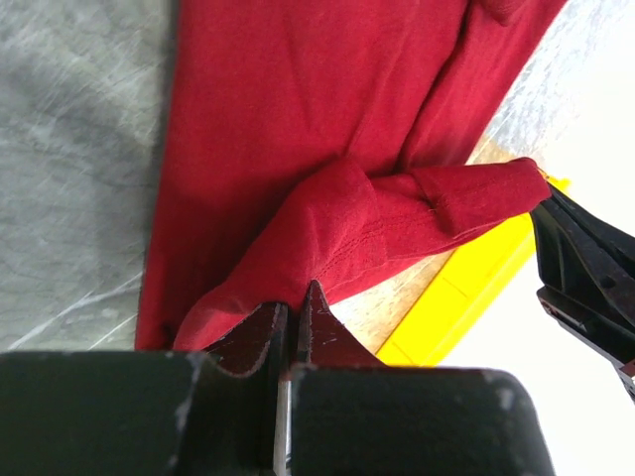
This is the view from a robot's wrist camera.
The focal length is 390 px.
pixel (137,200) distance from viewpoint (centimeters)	14.7
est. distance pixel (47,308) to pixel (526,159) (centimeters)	28.3
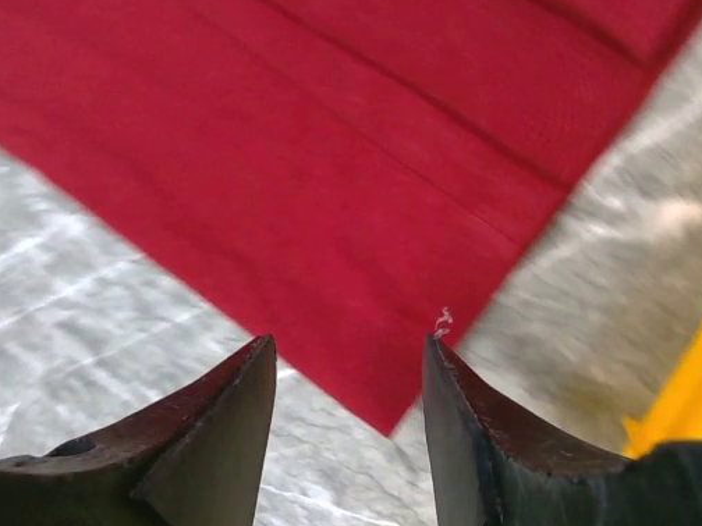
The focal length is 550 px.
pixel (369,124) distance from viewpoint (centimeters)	19.9
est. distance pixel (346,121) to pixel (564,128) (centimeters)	7.6
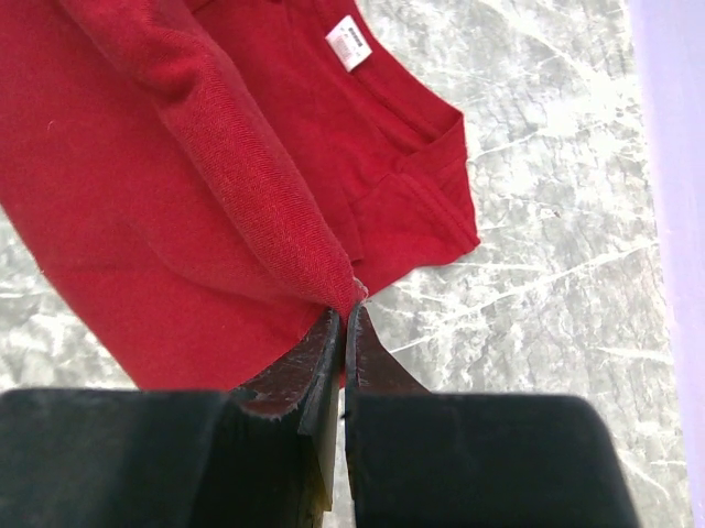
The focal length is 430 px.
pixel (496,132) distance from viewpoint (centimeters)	30.1
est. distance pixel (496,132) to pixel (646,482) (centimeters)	28.6
